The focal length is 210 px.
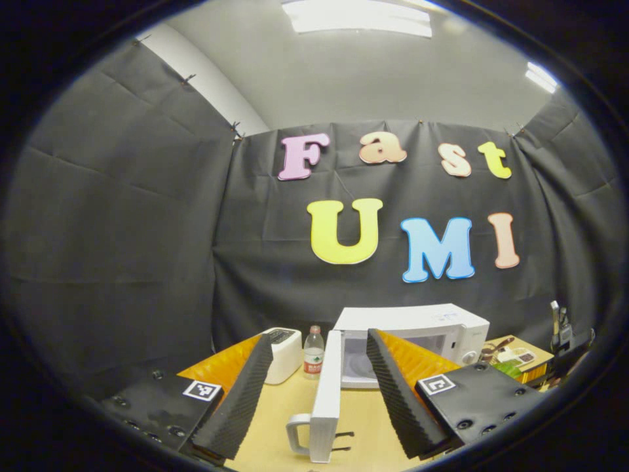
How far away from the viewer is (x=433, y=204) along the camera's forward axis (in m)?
0.88

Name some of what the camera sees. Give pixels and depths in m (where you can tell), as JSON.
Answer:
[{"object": "white microwave", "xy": [419, 322], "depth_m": 0.481}, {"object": "water bottle", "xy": [314, 354]}, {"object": "white toaster", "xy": [283, 347], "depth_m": 0.557}]

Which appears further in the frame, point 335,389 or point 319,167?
point 319,167

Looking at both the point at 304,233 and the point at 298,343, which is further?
the point at 304,233

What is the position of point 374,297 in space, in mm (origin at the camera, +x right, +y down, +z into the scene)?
(258, 301, 838)

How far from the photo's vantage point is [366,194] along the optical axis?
3.157 ft

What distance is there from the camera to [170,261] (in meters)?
0.72

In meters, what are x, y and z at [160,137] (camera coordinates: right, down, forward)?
(-0.689, -0.506, 0.651)

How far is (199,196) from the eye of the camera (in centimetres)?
91.5

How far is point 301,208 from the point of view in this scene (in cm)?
100.0

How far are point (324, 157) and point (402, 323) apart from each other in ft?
3.22

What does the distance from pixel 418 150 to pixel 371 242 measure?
66.0 centimetres

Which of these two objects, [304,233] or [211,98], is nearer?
[304,233]

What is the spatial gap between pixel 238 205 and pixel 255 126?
1.85 meters

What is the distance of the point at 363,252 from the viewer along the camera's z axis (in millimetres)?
881

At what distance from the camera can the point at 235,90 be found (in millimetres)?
1764

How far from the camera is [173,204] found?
0.76m

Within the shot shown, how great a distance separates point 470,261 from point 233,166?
1.40 metres
